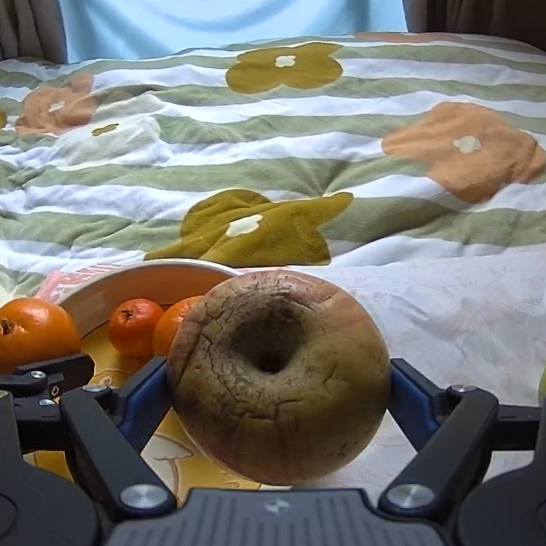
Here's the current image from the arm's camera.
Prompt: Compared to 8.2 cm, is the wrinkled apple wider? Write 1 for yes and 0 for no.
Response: 0

